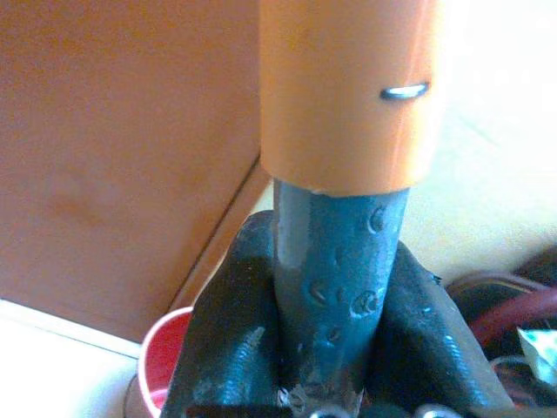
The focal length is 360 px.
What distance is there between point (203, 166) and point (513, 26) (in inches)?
20.20

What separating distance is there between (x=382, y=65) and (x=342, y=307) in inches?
1.49

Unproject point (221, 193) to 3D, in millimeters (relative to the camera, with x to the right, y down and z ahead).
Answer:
(-111, -27, 651)

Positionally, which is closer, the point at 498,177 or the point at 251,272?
the point at 251,272

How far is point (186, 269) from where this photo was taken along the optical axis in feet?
2.491

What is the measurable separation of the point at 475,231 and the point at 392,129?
804 millimetres

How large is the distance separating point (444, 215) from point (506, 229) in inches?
5.79

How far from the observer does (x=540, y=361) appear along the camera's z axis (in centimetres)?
57.8

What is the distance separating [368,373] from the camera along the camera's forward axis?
0.226ft

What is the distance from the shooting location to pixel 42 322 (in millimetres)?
790

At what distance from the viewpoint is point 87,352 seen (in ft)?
2.620

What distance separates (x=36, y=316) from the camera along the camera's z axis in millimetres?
787

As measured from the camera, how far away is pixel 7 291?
0.785 metres

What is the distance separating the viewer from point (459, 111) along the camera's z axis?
57.5cm

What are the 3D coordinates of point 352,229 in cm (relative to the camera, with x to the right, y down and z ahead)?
(1.1, 0.3, 5.8)

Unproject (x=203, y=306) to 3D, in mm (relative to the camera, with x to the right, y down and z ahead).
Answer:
(-14, 18, 64)

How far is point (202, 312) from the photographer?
2.48 inches

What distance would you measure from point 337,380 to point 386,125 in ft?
0.152

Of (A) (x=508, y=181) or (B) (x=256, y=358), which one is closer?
(B) (x=256, y=358)

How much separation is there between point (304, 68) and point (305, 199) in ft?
0.068
